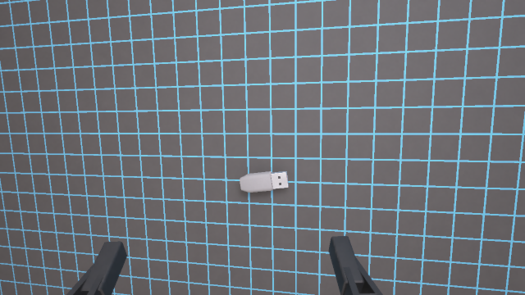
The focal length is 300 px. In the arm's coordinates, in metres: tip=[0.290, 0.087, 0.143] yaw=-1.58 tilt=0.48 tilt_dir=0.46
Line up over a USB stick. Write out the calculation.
USB stick: pixel (263, 181)
Going straight down, the gripper lands at: (268, 184)
Error right in the image ≈ -0.003 m
Error up in the image ≈ 0.002 m
Image right, in the arm's axes = (cos(yaw), sin(yaw)) = (cos(-1.58), sin(-1.58)) = (-0.009, -1.000)
Image up, in the arm's axes = (-sin(yaw), cos(yaw)) = (1.000, -0.009)
Move = error right × image right + error up × image up = -0.003 × (-0.009, -1.000) + 0.002 × (1.000, -0.009) = (0.002, 0.003) m
Goal = tip + move = (0.290, 0.087) + (0.002, 0.003) = (0.292, 0.090) m
Distance to move = √(0.002² + 0.003²) = 0.004 m
Lined up before the move (within 0.02 m)? 0.004 < 0.02, so yes
